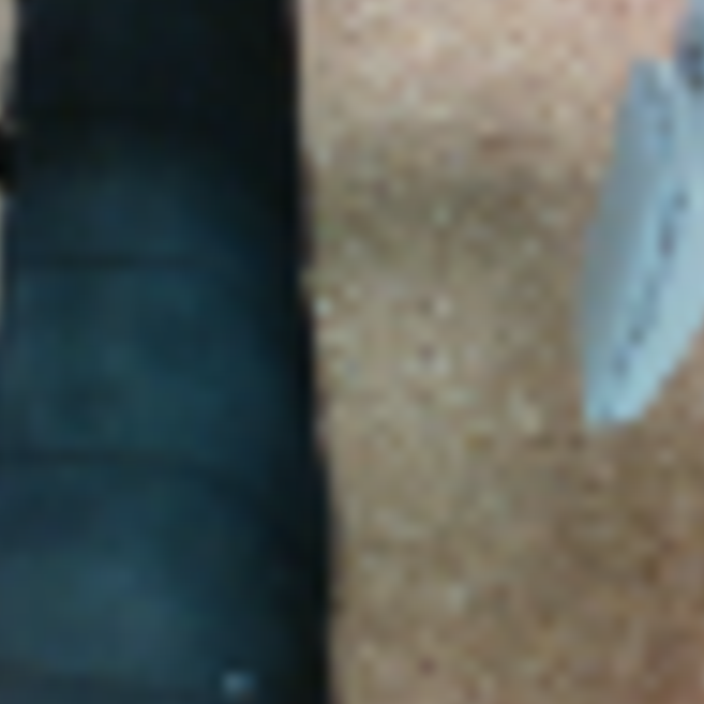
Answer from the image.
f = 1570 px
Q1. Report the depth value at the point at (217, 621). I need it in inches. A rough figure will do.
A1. Looks like 5 in.

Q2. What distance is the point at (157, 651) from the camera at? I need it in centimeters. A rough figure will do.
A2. Around 13 cm.

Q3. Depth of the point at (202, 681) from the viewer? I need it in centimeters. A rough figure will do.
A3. Maybe 13 cm.

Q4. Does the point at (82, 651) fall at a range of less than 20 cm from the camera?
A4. Yes

